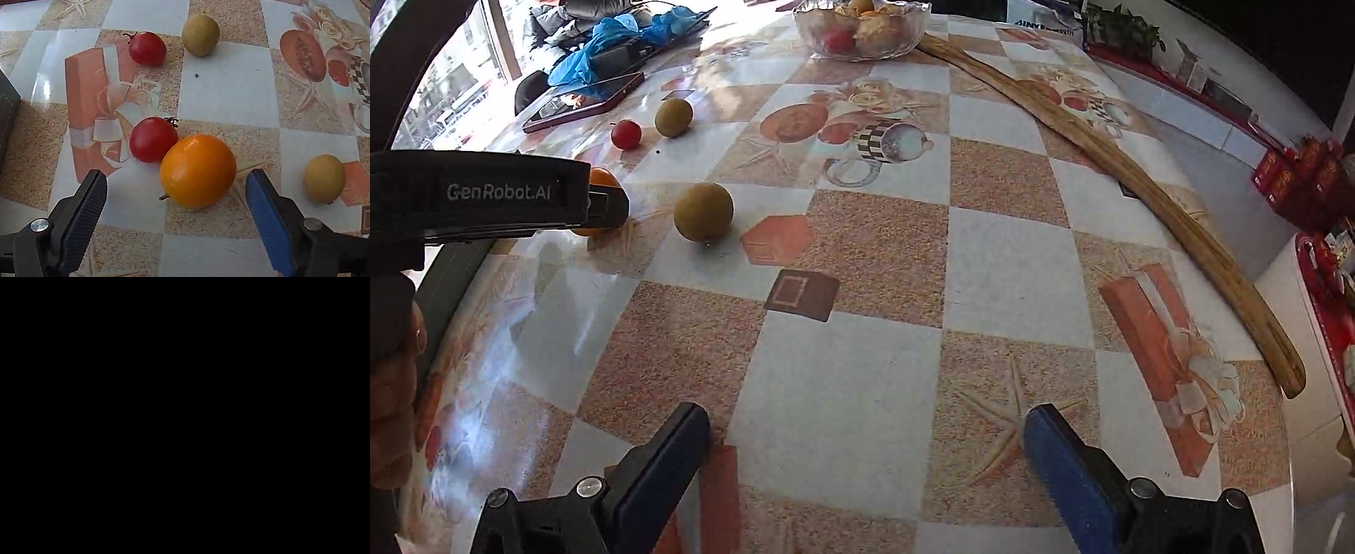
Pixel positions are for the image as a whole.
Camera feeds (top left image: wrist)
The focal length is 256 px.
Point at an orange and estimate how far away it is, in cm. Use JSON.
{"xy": [198, 171], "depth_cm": 10.4}
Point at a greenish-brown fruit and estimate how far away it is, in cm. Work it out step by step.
Location: (201, 34)
Endpoints: (188, 52), (211, 17)
Span in pixels = sqrt((211 - 188)^2 + (52 - 17)^2) = 42 px
Real span ≈ 2.7 cm
Distance from the camera = focal length * real span / span in pixels = 256 * 2.7 / 42 = 16.5 cm
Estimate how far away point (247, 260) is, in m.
0.112
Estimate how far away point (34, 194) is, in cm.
12.2
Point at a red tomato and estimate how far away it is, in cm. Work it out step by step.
Location: (153, 139)
Endpoints: (153, 116), (153, 163)
Span in pixels = 163 - 116 = 47 px
Real span ≈ 2.4 cm
Distance from the camera = focal length * real span / span in pixels = 256 * 2.4 / 47 = 13.1 cm
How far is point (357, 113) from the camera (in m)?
0.155
